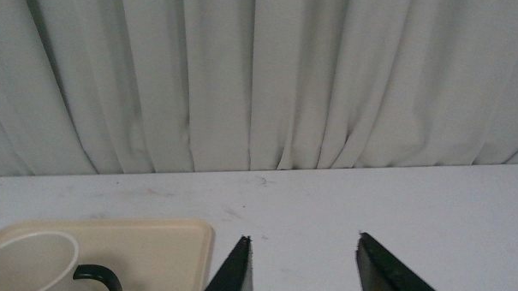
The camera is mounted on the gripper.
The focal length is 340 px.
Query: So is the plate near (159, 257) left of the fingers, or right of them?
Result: left
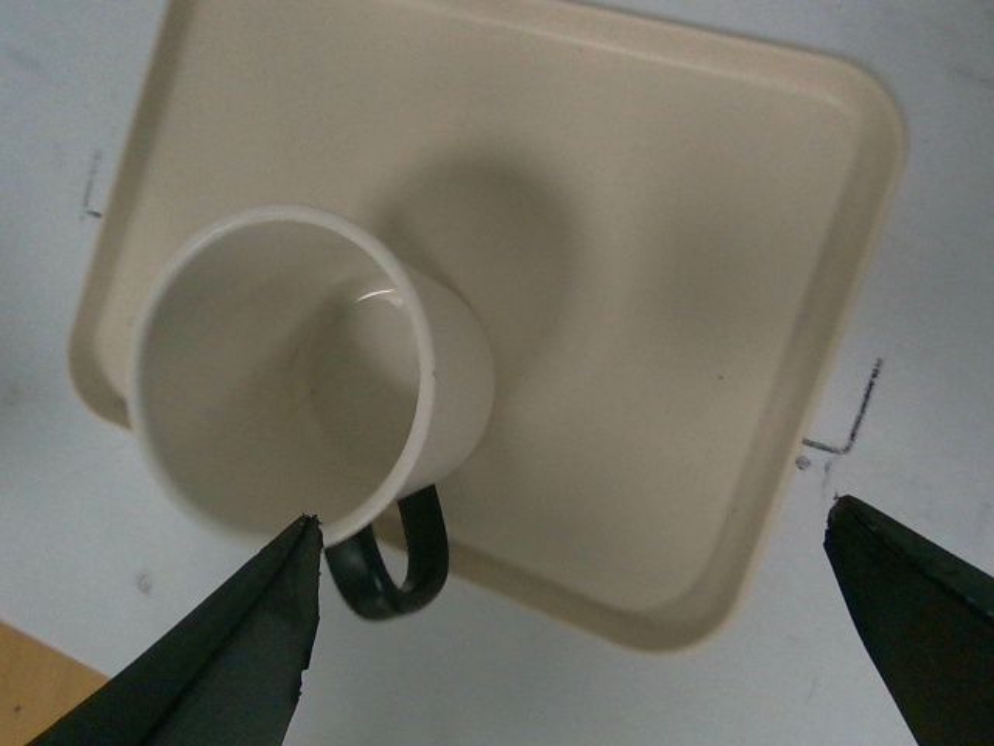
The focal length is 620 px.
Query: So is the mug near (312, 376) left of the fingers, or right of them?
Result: left
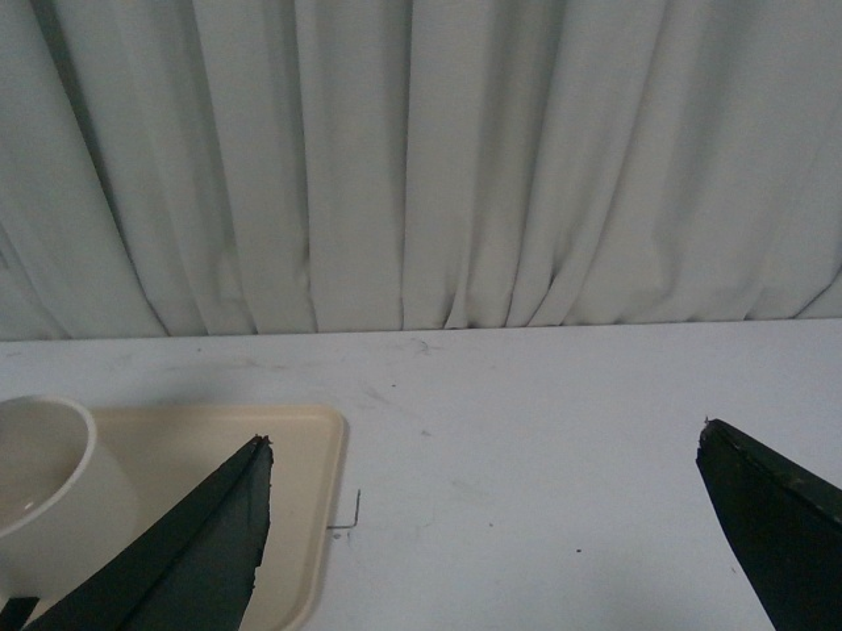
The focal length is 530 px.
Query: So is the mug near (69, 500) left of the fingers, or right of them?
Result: left
